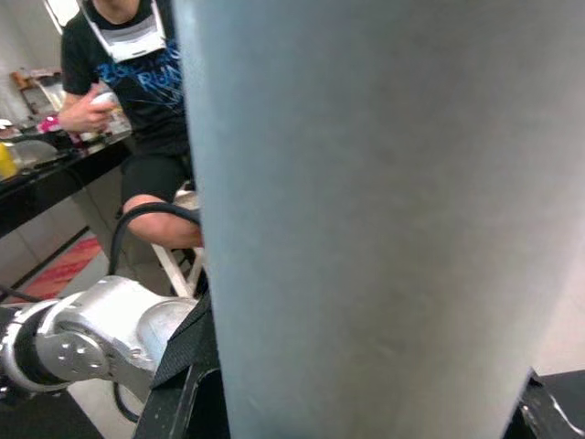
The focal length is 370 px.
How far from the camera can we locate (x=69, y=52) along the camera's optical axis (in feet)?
3.216

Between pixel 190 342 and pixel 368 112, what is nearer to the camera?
pixel 368 112

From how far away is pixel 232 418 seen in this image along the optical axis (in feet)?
0.206

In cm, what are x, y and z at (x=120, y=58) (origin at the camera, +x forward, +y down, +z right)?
(95.8, -41.4, -44.8)

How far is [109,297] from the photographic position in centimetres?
24.0

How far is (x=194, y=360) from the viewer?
6.4cm

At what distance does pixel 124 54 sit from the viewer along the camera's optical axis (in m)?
0.958

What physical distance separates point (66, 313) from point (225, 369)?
0.796ft

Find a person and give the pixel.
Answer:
[137, 81]

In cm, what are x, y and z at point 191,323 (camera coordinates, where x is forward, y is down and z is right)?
(7.4, 2.1, -2.0)

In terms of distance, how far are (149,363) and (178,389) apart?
0.184m

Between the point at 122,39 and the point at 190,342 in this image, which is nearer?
the point at 190,342

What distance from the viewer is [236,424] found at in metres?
0.063

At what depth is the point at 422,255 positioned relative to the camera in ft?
0.148

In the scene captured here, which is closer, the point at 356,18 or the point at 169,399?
the point at 356,18

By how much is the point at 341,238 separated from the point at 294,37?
0.076 feet

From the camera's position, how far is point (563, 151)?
0.135 feet

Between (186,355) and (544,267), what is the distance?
58 millimetres
